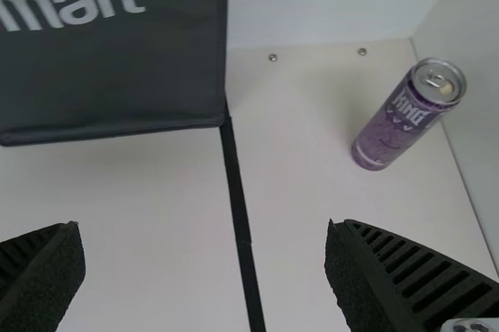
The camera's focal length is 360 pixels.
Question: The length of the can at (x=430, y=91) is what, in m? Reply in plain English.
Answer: From one end to the other, the can at (x=430, y=91) is roughly 0.157 m.

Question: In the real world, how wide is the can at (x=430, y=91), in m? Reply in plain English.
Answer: The span of the can at (x=430, y=91) from edge to edge is 0.054 m.

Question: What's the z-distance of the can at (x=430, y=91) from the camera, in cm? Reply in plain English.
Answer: The can at (x=430, y=91) sits 33.7 cm from the camera.

